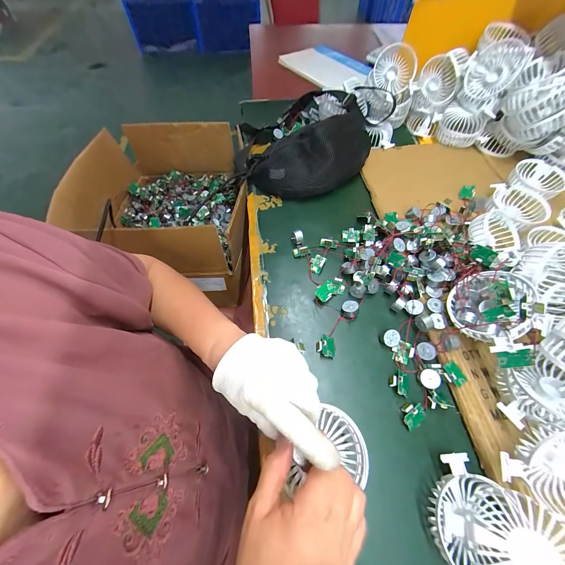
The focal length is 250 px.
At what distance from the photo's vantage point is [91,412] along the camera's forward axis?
17.4 cm

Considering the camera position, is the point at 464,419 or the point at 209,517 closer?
the point at 209,517

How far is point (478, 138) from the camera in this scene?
549 mm

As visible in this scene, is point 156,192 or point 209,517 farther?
point 156,192

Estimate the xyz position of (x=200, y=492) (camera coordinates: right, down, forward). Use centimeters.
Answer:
(-7.8, 20.0, 23.6)

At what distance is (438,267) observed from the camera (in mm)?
367

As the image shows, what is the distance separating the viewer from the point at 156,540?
18.4cm

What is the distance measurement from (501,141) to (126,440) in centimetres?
80.8

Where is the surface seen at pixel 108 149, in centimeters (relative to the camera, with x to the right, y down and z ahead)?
(-44.9, -34.5, 64.1)

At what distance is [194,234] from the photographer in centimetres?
44.5

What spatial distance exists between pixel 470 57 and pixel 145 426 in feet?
2.718

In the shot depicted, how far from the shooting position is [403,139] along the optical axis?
0.627 metres

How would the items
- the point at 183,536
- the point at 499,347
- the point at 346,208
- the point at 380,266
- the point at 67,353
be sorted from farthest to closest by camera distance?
the point at 346,208
the point at 380,266
the point at 499,347
the point at 183,536
the point at 67,353

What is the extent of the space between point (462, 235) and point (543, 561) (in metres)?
0.371

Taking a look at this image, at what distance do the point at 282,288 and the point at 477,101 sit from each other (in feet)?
1.902

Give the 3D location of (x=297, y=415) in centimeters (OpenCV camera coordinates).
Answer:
(1.2, 10.2, 19.0)

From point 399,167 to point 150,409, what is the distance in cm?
58.6

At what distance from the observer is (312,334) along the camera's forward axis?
14.21 inches

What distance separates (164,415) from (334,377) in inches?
8.20

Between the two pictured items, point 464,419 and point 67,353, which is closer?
point 67,353

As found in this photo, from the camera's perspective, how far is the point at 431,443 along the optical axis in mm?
294

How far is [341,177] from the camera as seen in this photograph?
0.516 metres

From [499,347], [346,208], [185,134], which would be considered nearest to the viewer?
[499,347]
